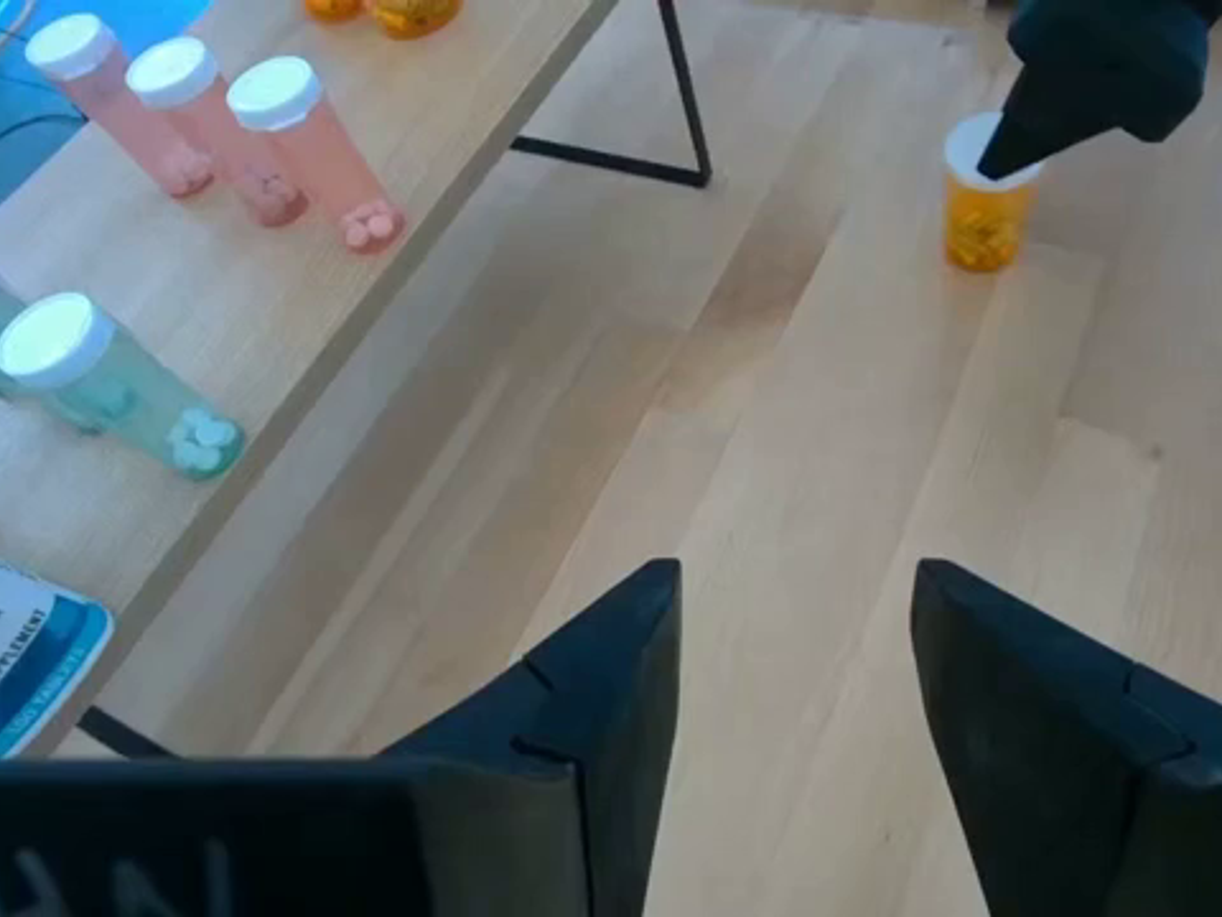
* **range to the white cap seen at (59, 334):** 0.208 m
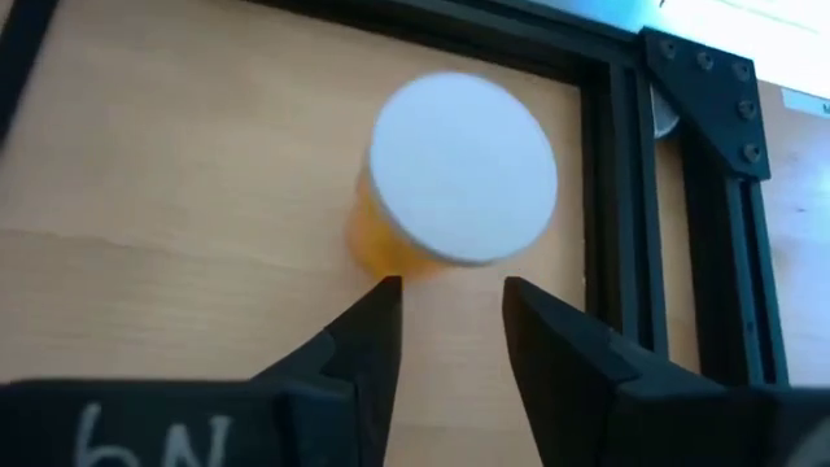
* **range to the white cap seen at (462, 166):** 0.092 m
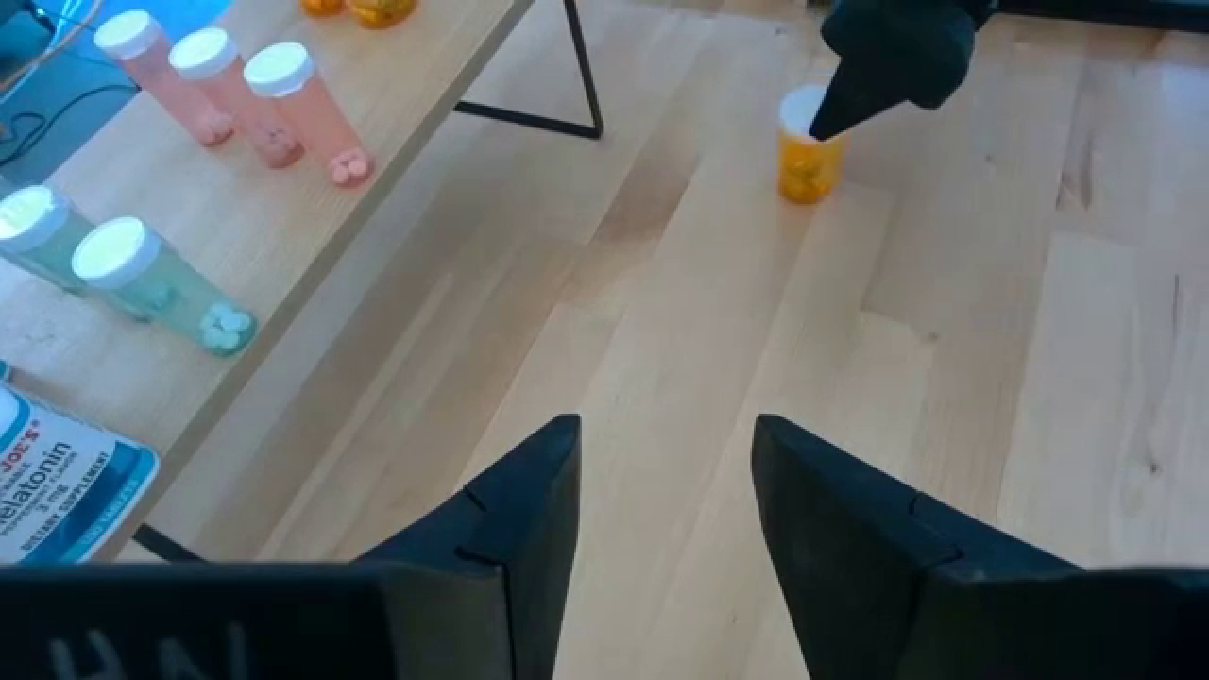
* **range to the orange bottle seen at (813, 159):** 0.387 m
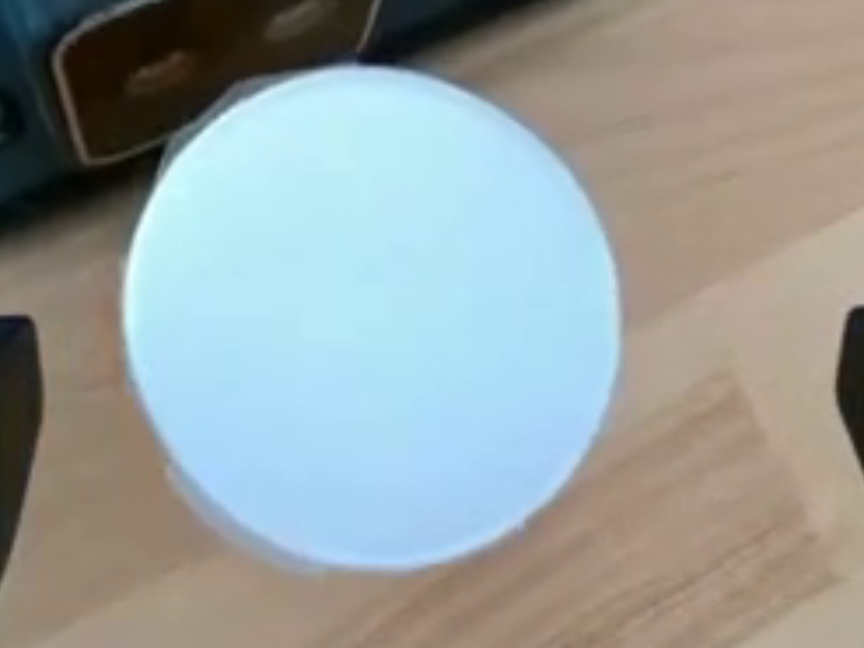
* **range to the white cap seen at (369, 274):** 0.105 m
